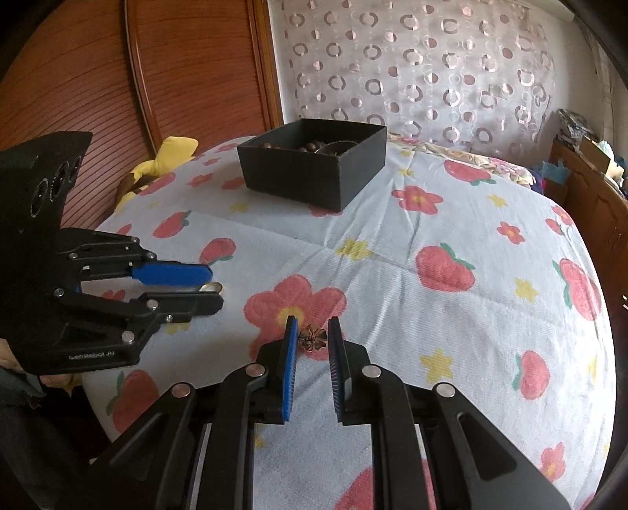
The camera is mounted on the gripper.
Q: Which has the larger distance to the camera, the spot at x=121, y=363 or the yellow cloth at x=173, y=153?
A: yellow cloth at x=173, y=153
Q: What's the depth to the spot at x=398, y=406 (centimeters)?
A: 6.1
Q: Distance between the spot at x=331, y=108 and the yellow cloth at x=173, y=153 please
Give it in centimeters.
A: 172.9
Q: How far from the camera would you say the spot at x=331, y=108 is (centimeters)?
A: 182.4
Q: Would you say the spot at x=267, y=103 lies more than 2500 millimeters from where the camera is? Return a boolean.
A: false
